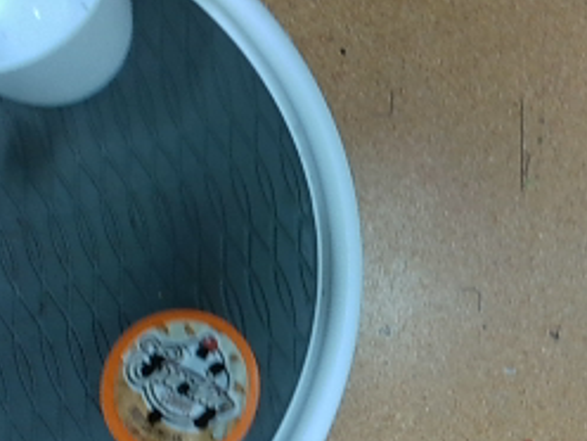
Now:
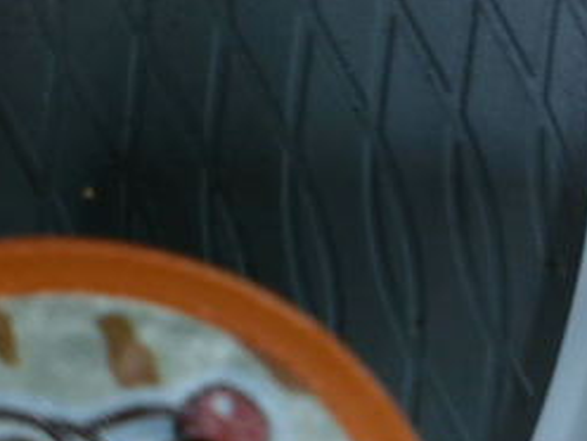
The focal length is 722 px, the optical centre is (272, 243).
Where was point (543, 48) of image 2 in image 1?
[297, 237]
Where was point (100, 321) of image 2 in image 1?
[184, 327]
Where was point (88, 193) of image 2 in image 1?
[159, 296]
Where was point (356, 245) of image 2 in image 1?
[246, 304]
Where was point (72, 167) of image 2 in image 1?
[153, 289]
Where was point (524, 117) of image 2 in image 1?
[294, 258]
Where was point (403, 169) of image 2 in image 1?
[258, 278]
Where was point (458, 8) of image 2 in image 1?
[269, 227]
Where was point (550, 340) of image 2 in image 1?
[310, 327]
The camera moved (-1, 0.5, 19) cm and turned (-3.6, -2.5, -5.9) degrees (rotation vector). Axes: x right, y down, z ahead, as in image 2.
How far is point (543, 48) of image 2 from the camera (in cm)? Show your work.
In image 1: (297, 237)
Lens distortion: small
Without the rotation = (297, 237) rotated by (3.6, 2.5, 5.9) degrees = (331, 196)
Disparity in x = 331 - 543 = -212 px
Pixels from centre = 331 - 272 = 59 px
Depth = (focal length * move right - pixels from centre * move ahead) / disparity = (722 * (-1) - 59 * 19) / (-212) = (-722 - 1121) / (-212) = -1843 / (-212) = 8.7 cm
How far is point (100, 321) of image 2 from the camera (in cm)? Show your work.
In image 1: (184, 327)
Lens distortion: small
Without the rotation = (184, 327) rotated by (3.6, 2.5, 5.9) degrees = (210, 273)
Disparity in x = 210 - 100 = 110 px
Pixels from centre = 210 - 272 = -62 px
Depth = (focal length * move right - pixels from centre * move ahead) / disparity = (722 * (-1) - (-62) * 19) / 110 = (-722 - (-1178)) / 110 = 456 / 110 = 4.1 cm
